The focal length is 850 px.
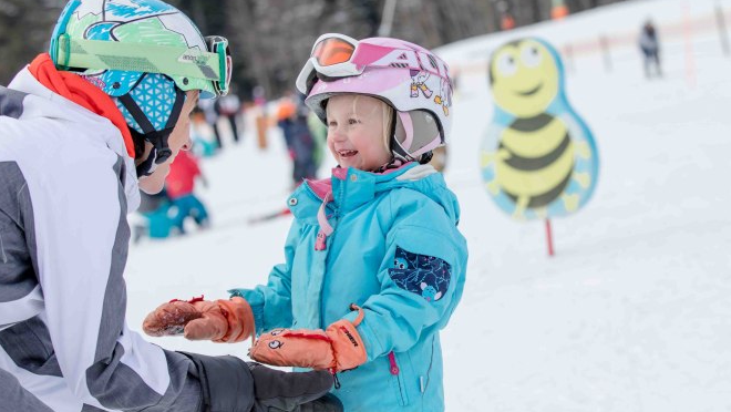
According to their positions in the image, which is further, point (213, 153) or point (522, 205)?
point (213, 153)

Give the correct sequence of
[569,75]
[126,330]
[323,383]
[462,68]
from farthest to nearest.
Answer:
1. [462,68]
2. [569,75]
3. [323,383]
4. [126,330]

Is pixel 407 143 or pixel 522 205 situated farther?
pixel 522 205

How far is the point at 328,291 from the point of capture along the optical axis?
7.77 ft

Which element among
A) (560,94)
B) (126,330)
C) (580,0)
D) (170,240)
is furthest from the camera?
(580,0)

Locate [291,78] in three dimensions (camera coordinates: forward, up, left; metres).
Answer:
(55.12, 8.31, 4.78)

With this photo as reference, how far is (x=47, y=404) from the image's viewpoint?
175cm

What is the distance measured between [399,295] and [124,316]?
28.0 inches

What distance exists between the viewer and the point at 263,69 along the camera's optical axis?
5615 cm

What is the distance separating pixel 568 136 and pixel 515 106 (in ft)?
1.54

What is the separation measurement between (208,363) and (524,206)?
4991 millimetres

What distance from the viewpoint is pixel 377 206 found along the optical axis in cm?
237

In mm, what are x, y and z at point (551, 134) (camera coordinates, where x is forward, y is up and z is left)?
(6577, 554, -1438)

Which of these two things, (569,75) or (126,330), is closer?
(126,330)

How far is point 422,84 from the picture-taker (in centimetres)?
254

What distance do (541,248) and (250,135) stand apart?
2786 centimetres

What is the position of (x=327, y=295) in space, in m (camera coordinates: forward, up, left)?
(2.37, -0.25, 0.11)

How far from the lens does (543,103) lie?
6.54 m

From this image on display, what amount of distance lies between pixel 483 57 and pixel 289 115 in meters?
20.6

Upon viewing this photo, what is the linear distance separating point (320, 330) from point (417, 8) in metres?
62.8

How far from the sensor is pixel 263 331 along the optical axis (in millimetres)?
2630

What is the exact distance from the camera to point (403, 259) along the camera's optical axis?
2.21m

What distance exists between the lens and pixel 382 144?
2537 millimetres
